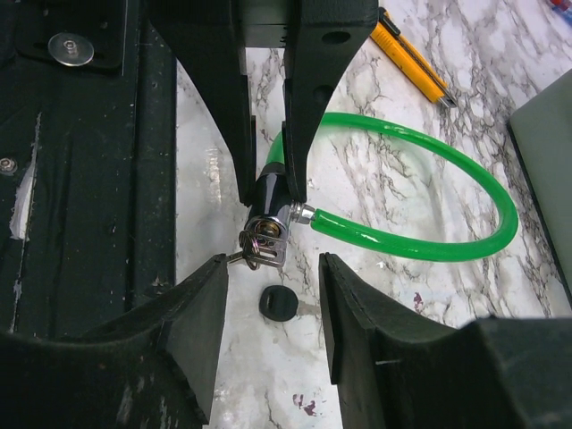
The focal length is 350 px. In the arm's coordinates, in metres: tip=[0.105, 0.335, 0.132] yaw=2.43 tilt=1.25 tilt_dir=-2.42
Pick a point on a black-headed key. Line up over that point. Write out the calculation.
Black-headed key: pixel (279, 306)
Spot straight below the gripper: (275, 262)
Error right in the image: about 0.044 m
Error up in the image: about -0.005 m
Image right, in the arm's axes = (cos(yaw), sin(yaw)) = (cos(2.43), sin(2.43)) = (-0.757, 0.653)
Image up, in the arm's axes = (-sin(yaw), cos(yaw)) = (-0.653, -0.757)
Move = error right * image right + error up * image up = 0.044 * (-0.757, 0.653) + (-0.005) * (-0.653, -0.757) = (-0.030, 0.033) m
New position = tip + move = (0.105, 0.335) + (-0.030, 0.033) = (0.075, 0.368) m
Distance to move = sqrt((-0.030)^2 + 0.033^2) = 0.045 m
Already lined up (within 0.02 m)? 0.045 >= 0.02, so no
